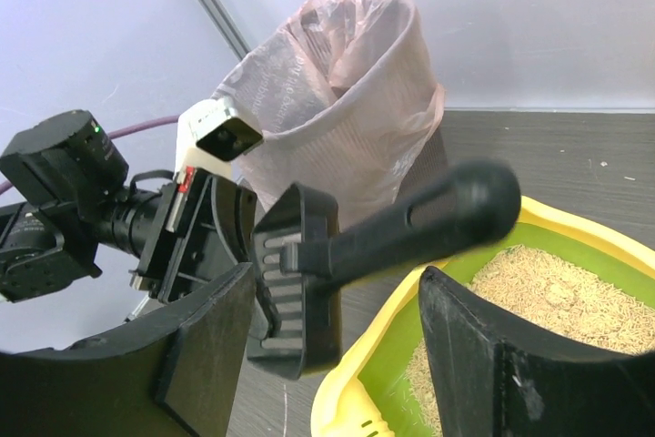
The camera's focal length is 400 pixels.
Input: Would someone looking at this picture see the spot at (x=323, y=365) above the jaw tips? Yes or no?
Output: No.
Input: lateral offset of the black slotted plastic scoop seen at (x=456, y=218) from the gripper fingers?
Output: The lateral offset of the black slotted plastic scoop seen at (x=456, y=218) from the gripper fingertips is 3.2 centimeters to the right.
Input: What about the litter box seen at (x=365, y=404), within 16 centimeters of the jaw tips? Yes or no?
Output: No
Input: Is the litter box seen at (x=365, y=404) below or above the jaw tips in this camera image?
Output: The litter box seen at (x=365, y=404) appears below the jaw tips in the camera image.
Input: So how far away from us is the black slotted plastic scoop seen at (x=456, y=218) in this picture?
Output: Judging by eye, the black slotted plastic scoop seen at (x=456, y=218) is 9.9 centimeters from the camera.
